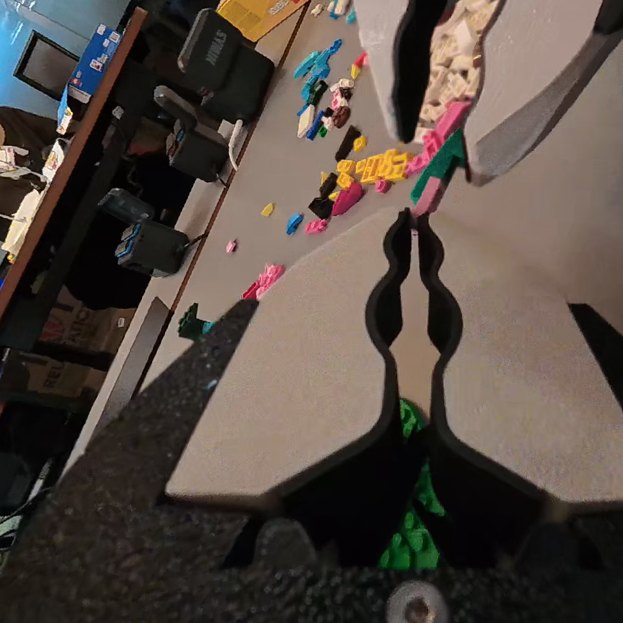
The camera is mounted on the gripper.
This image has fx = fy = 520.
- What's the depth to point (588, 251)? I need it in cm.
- 14.6 cm
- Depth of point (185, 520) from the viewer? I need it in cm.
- 6.8 cm
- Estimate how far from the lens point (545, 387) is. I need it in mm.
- 75 mm
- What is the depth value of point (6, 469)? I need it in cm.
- 176.8 cm
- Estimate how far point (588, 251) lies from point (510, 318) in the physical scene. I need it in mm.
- 80 mm
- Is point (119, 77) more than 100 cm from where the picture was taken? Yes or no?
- yes
